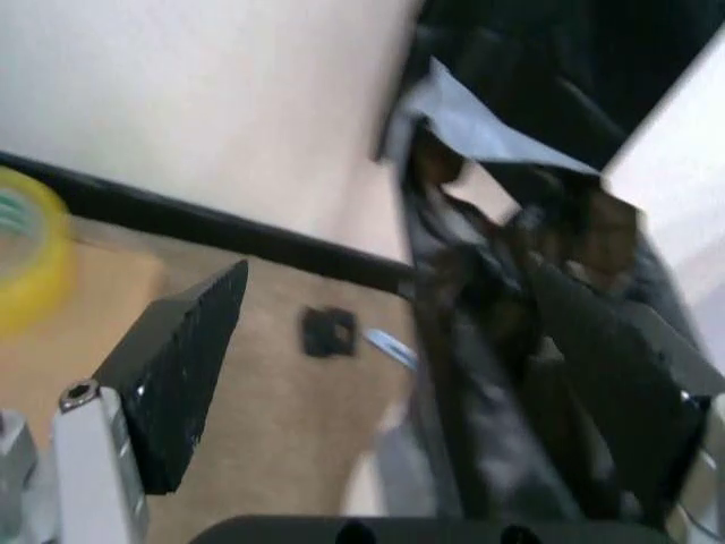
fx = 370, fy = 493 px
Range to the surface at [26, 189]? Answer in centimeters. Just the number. 34.1
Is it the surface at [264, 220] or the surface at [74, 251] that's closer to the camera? surface at [74, 251]
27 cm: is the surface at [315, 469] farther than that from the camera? Yep
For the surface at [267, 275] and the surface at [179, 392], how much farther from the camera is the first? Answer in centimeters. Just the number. 44.9
